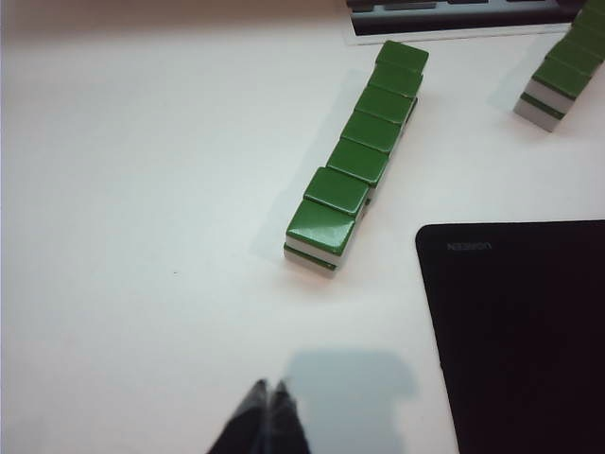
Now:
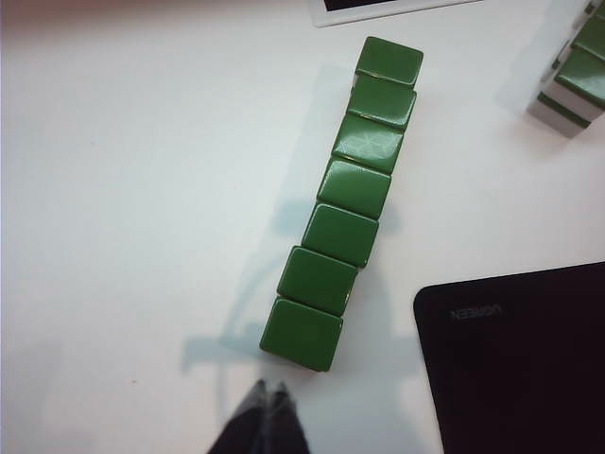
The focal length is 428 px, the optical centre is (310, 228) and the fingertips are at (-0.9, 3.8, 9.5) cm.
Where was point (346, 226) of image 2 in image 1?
[362, 154]
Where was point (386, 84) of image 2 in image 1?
[398, 70]
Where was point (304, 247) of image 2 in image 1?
[327, 167]
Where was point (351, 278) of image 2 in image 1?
[364, 191]
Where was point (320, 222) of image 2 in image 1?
[341, 151]
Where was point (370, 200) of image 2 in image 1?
[383, 138]
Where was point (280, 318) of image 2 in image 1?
[303, 213]
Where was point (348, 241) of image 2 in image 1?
[363, 165]
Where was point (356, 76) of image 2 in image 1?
[376, 64]
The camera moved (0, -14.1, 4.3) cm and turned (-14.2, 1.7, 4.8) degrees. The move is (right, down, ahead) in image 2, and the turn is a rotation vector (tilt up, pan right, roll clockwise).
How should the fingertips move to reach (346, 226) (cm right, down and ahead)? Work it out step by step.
In image 1: (362, 154)
Lens distortion: small
Corrected for the turn = (362, 154) rotated by (14.2, -1.7, -4.8) degrees = (341, 34)
Disparity in y = 34 − 226 = -192 px
Pixels from centre = 34 − 228 = -194 px
Depth = (focal length × move down − pixels from centre × move ahead) / disparity = (428 × (-14.1) − (-194) × 4.3) / (-192) = (-6034.8 − (-834.2)) / (-192) = -5200.6 / (-192) = 27.1 cm
Right of the camera = (x − centre x) × depth / focal length = (346 − 310) × 27.1 / 428 = 2.3 cm
Down from the camera = (y − centre y) × depth / focal length = (226 − 228) × 27.1 / 428 = -0.1 cm
Offset = (right, down, depth) − fingertips = (2.3, -0.1, 27.1) − (-0.9, 3.8, 9.5) = (3.2, -3.9, 17.6) cm
Between the fingers? no
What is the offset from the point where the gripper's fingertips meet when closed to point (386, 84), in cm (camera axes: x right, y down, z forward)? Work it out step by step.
In image 1: (398, 70)
Lens distortion: small
Corrected for the turn = (398, 70) rotated by (14.2, -1.7, -4.8) degrees = (376, -72)
Disparity in y = -72 − 84 = -156 px
Pixels from centre = -72 − 228 = -300 px
Depth = (focal length × move down − pixels from centre × move ahead) / disparity = (428 × (-14.1) − (-300) × 4.3) / (-156) = (-6034.8 − (-1290)) / (-156) = -4744.8 / (-156) = 30.4 cm
Right of the camera ≈ 5.3 cm
Down from the camera ≈ -10.1 cm
Offset = (right, down, depth) − fingertips = (5.3, -10.1, 30.4) − (-0.9, 3.8, 9.5) = (6.2, -13.9, 20.9) cm
Between the fingers? no
